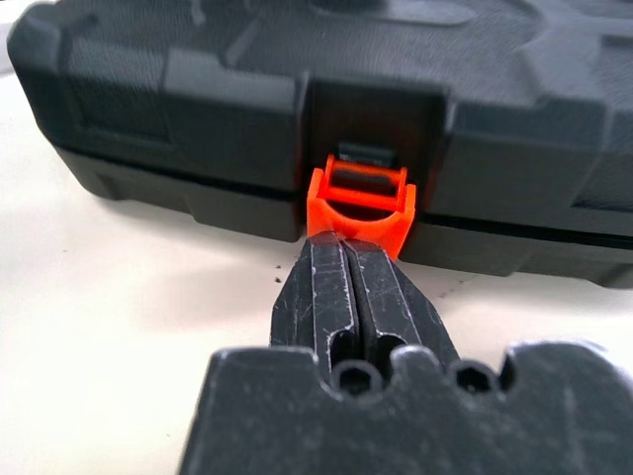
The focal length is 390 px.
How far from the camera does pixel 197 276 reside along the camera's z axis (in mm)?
135

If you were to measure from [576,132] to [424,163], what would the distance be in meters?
0.035

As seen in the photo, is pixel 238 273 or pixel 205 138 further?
pixel 238 273

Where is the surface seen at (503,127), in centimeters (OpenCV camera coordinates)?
(4.5, -2.6, 9.4)

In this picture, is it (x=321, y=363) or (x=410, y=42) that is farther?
(x=410, y=42)

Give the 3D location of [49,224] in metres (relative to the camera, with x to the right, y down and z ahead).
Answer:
(-0.101, -0.004, 0.148)

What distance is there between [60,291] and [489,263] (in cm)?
14.3

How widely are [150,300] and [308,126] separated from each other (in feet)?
0.251

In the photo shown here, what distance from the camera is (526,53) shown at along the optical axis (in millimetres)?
108

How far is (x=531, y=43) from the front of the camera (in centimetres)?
11.2

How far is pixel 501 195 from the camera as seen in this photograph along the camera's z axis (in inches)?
4.15

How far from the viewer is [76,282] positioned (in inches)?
5.20

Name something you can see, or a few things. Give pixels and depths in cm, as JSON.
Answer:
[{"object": "small orange latch", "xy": [359, 200], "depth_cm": 10.5}]

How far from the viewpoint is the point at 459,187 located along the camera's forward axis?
0.105 metres

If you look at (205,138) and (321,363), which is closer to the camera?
(321,363)

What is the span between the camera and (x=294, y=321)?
2.60 inches

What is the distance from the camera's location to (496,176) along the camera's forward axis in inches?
3.99

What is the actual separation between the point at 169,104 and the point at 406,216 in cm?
7.0
